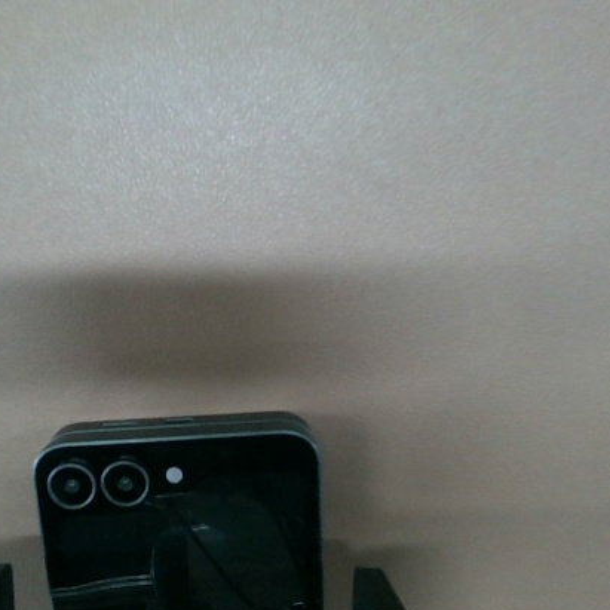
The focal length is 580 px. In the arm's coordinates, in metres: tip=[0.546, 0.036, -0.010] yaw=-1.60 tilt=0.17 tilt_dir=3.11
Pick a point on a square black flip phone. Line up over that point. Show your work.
Square black flip phone: at (180, 558)
Spot straight below the gripper: (185, 580)
Offset right in the picture ≈ -0.001 m
Offset up in the picture ≈ 0.018 m
Picture right, in the arm's axes = (cos(yaw), sin(yaw)) = (cos(-1.60), sin(-1.60)) = (-0.029, -1.000)
Picture up, in the arm's axes = (-sin(yaw), cos(yaw)) = (1.000, -0.029)
Move = offset right × picture right + offset up × picture up = -0.001 × (-0.029, -1.000) + 0.018 × (1.000, -0.029) = (0.018, 0.000) m
Target = tip + move = (0.546, 0.036) + (0.018, 0.000) = (0.564, 0.036) m
Distance to move = √(0.018² + 0.000²) = 0.018 m
Lined up before moving (within 0.02 m)? 0.018 < 0.02, so yes
